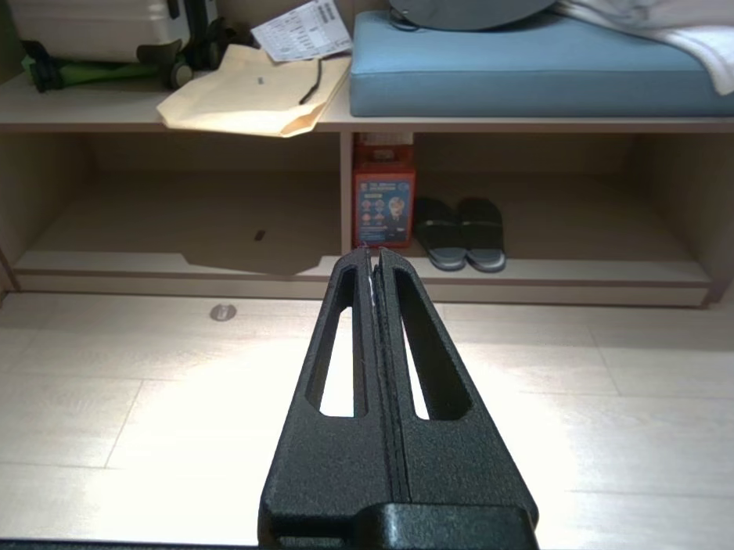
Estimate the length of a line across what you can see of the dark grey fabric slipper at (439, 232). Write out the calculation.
Actual span ≈ 10.5 cm
Edge pixels: (418, 239), (460, 227)
Span in the image = √((460 − 418)² + (239 − 227)²) = 44 px
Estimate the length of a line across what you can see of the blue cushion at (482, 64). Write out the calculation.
Actual span ≈ 58.7 cm
Edge pixels: (352, 64), (702, 65)
Span in the image = √((702 − 352)² + (65 − 64)²) = 350 px
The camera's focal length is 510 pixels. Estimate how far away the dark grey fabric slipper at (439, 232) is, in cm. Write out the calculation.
Depth = focal length × actual span / span in the image = 510 × 10.5 / 44 = 121.7 cm
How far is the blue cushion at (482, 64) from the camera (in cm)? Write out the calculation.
Depth = focal length × actual span / span in the image = 510 × 58.7 / 350 = 85.5 cm
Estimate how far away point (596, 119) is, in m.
0.893
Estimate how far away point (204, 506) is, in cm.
80.8
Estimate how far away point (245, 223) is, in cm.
129.9
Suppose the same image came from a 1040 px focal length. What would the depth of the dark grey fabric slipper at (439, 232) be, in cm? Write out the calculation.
Depth = focal length × actual span / span in the image = 1040 × 10.5 / 44 = 248.2 cm
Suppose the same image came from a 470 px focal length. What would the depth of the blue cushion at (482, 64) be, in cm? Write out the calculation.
Depth = focal length × actual span / span in the image = 470 × 58.7 / 350 = 78.8 cm
